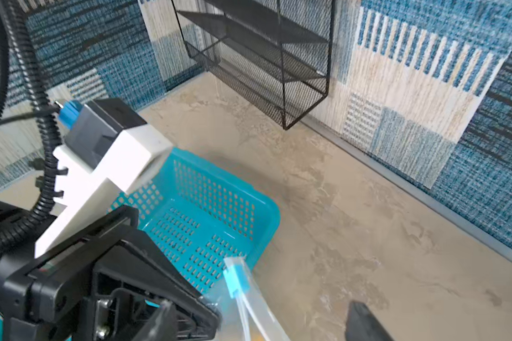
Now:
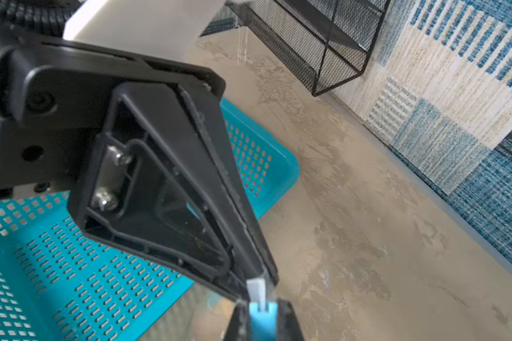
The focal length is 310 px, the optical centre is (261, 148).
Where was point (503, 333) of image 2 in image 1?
[498, 315]
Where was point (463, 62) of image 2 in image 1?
[411, 71]
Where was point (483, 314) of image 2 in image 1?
[478, 300]
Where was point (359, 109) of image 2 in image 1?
[334, 124]
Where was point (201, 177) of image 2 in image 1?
moved
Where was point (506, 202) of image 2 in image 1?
[481, 187]
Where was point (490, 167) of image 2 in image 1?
[459, 159]
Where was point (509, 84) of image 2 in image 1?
[455, 84]
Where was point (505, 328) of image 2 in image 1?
[500, 309]
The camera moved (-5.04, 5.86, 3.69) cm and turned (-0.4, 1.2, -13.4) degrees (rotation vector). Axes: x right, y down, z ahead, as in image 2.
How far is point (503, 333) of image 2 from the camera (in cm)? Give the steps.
Same point in image 1: (498, 315)
Lens distortion: small, but non-square pixels can throw off triangulation
Estimated depth ≈ 39.6 cm
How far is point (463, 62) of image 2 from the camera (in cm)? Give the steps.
Same point in image 1: (411, 71)
Lens distortion: small
Corrected for the turn = (411, 71) rotated by (0.4, -1.2, 13.4) degrees = (417, 105)
Parallax in x = 417 - 463 = -46 px
Pixels from centre = 417 - 261 = 156 px
Depth = (focal length · move right - pixels from centre · move ahead) / parallax = (310 · (-5.04) - 156 · 3.69) / (-46) = (-1562.4 - 575.64) / (-46) = -2138.04 / (-46) = 46.5 cm
